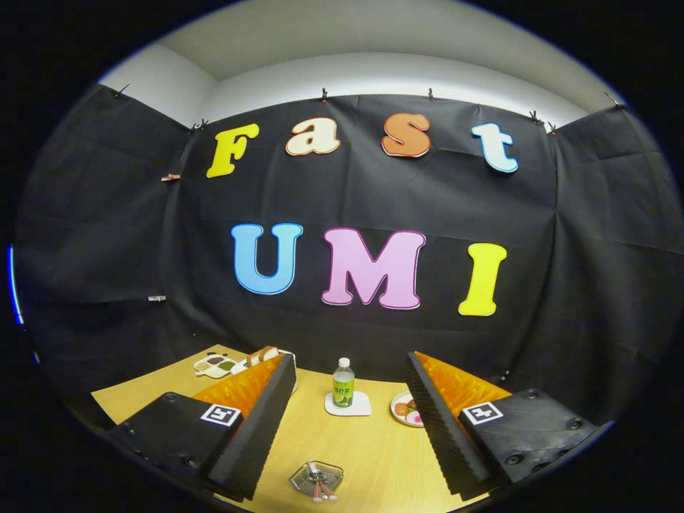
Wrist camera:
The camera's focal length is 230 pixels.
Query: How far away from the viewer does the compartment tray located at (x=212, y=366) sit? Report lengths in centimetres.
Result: 73.5 cm
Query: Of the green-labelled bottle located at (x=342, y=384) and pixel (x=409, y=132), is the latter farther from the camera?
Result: yes
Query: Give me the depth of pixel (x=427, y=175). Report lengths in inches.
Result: 29.9 in
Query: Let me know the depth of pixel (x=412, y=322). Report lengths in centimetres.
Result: 79.5 cm
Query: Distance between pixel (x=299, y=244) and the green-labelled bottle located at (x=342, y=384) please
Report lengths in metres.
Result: 0.588 m
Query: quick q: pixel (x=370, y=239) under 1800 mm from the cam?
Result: yes
